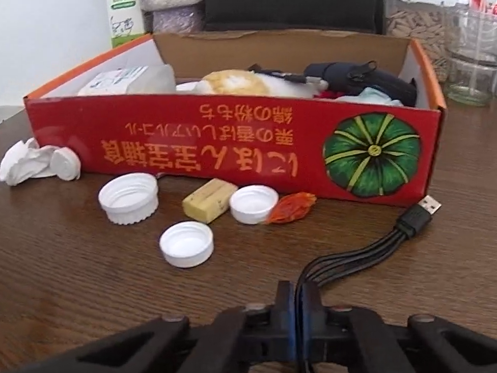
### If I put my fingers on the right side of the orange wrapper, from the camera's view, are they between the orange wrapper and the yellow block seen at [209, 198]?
no

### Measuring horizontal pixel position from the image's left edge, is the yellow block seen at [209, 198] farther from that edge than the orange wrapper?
no

